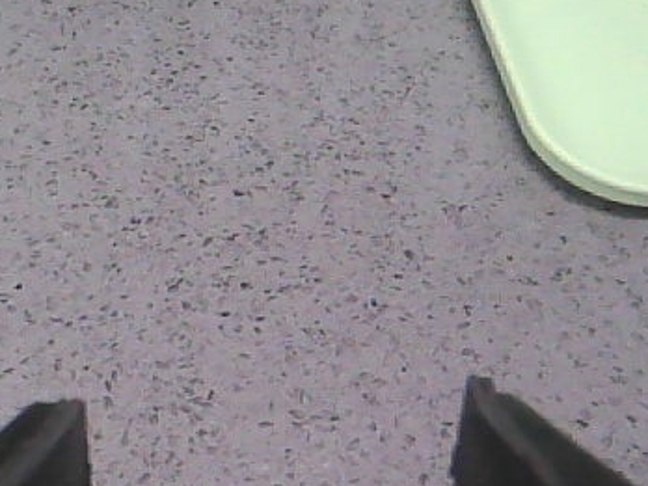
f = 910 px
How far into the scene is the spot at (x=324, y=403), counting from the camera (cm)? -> 22.8
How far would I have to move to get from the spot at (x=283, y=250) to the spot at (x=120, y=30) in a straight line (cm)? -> 10.9
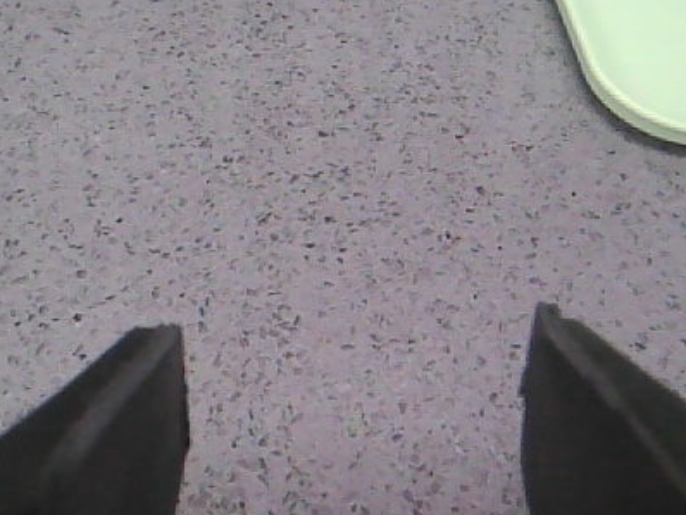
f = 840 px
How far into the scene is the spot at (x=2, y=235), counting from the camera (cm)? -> 23.9
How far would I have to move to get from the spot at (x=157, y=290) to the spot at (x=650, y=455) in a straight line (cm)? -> 16.9
